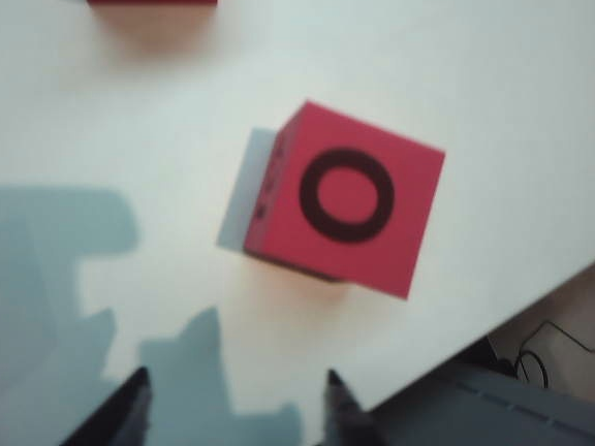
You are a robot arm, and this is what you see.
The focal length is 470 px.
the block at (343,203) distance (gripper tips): 6.9 centimetres
